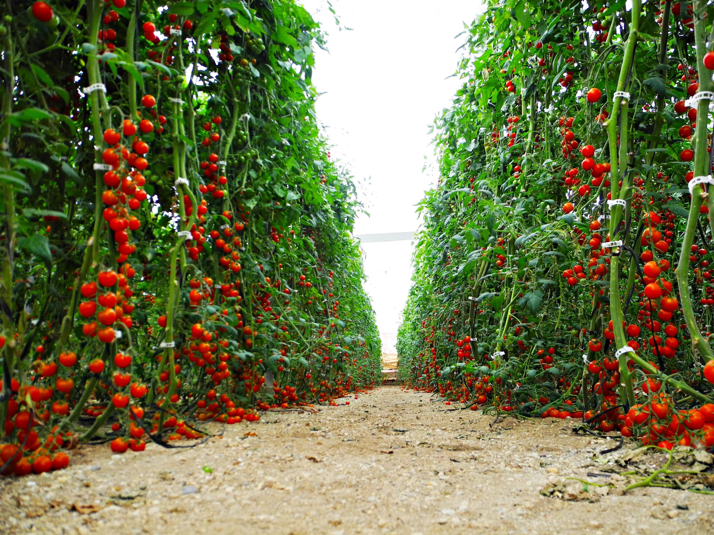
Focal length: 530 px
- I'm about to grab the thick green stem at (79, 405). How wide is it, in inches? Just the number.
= 0.5
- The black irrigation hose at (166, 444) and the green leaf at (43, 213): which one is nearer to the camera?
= green leaf
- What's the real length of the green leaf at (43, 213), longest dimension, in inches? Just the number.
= 2.4
